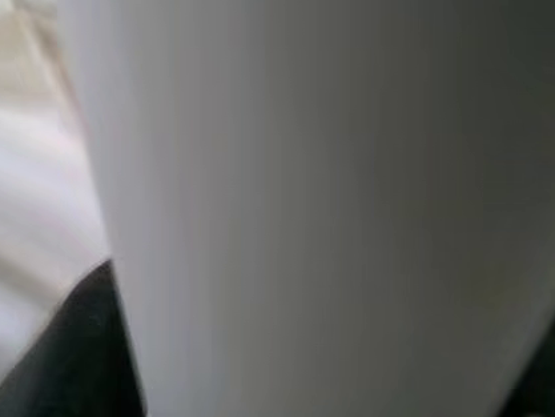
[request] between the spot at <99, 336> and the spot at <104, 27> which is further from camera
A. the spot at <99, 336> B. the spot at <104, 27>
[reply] A. the spot at <99, 336>
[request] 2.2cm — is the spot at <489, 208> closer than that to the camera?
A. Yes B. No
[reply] B. No
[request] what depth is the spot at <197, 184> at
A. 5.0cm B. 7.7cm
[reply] A. 5.0cm
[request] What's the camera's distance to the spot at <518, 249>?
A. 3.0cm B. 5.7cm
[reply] B. 5.7cm
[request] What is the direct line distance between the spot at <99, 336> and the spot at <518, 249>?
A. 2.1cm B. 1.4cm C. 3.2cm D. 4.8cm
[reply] D. 4.8cm
